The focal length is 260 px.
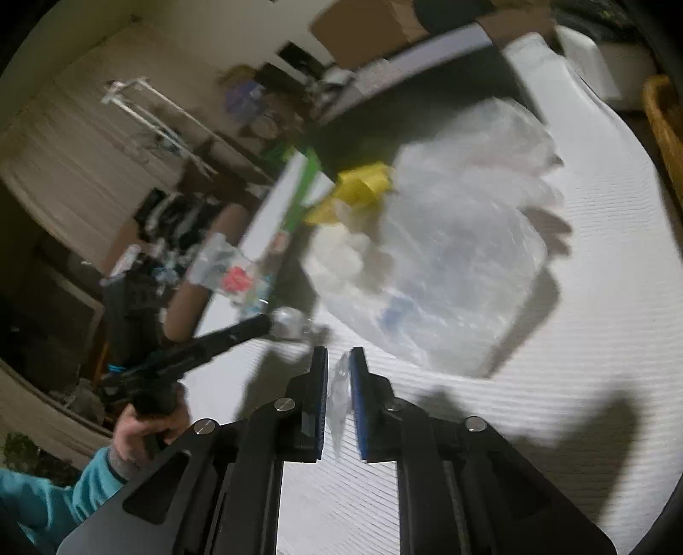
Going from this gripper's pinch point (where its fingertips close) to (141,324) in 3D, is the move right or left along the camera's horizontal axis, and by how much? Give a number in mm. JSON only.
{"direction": "left", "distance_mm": 176}

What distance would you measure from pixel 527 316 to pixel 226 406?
1.405 feet

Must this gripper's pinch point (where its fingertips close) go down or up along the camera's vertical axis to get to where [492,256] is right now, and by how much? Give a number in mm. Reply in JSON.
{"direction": "up", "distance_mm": 53}

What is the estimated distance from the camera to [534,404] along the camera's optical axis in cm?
11.9

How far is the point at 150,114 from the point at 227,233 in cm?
98.2

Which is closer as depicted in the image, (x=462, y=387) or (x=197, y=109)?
(x=462, y=387)

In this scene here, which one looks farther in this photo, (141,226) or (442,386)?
(141,226)

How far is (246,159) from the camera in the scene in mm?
1461

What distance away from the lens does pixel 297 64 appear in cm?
134.7

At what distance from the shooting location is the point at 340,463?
0.194m

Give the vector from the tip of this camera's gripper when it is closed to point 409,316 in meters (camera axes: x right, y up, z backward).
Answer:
(0.054, 0.012, -0.062)

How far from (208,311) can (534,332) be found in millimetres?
686

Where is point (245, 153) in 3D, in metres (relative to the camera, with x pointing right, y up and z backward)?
(-0.570, 0.815, -1.441)

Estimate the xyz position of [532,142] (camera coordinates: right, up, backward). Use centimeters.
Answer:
(18.9, 13.5, -17.2)

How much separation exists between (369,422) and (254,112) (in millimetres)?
2165

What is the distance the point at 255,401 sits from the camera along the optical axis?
0.330 metres

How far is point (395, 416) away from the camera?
68 mm

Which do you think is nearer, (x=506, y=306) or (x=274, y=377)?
(x=506, y=306)

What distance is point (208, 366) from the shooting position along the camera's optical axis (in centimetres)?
50.0

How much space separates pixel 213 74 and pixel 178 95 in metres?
0.400

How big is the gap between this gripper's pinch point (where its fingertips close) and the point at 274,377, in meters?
0.237

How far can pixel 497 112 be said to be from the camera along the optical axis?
0.592 feet

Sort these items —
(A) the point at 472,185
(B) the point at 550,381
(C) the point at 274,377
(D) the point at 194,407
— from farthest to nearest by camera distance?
1. (D) the point at 194,407
2. (C) the point at 274,377
3. (A) the point at 472,185
4. (B) the point at 550,381

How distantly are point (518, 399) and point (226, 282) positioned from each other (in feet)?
1.520

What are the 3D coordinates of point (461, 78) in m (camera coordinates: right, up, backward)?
(0.132, 0.216, -0.190)

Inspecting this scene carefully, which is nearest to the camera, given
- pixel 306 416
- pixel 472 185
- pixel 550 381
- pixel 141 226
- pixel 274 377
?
pixel 306 416

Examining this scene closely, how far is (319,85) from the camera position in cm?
107.9
